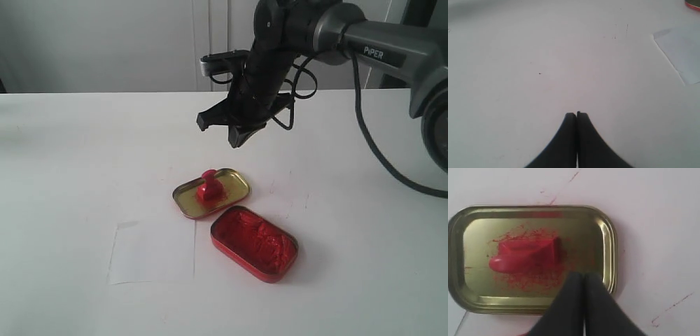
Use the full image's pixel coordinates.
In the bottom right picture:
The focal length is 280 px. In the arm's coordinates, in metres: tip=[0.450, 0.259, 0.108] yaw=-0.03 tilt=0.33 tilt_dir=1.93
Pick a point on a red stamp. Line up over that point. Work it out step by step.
Red stamp: at (525, 254)
Going straight down, the gripper lands at: (593, 266)
Offset right in the image ≈ -0.054 m
Offset up in the image ≈ 0.007 m
Image right, in the arm's axes = (cos(yaw), sin(yaw)) = (cos(-0.03), sin(-0.03)) = (1.000, -0.030)
Image up, in the arm's axes = (-sin(yaw), cos(yaw)) = (0.030, 1.000)
Move = offset right * image right + offset up * image up = -0.054 * (1.000, -0.030) + 0.007 * (0.030, 1.000) = (-0.054, 0.009) m
Target = tip + move = (0.450, 0.259) + (-0.054, 0.009) = (0.396, 0.268) m
Length of the move = sqrt((-0.054)^2 + 0.009^2) = 0.055 m
Already lined up (within 0.02 m)? 0.055 >= 0.02, so no
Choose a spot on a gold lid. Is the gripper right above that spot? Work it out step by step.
Gold lid: at (590, 230)
Going straight down, the gripper lands at: (593, 266)
Offset right in the image ≈ -0.004 m
Offset up in the image ≈ 0.028 m
Image right, in the arm's axes = (cos(yaw), sin(yaw)) = (cos(-0.03), sin(-0.03)) = (1.000, -0.030)
Image up, in the arm's axes = (-sin(yaw), cos(yaw)) = (0.030, 1.000)
Move = offset right * image right + offset up * image up = -0.004 * (1.000, -0.030) + 0.028 * (0.030, 1.000) = (-0.003, 0.028) m
Target = tip + move = (0.450, 0.259) + (-0.003, 0.028) = (0.447, 0.287) m
Length of the move = sqrt((-0.003)^2 + 0.028^2) = 0.028 m
Lined up (within 0.02 m)? 0.028 >= 0.02, so no
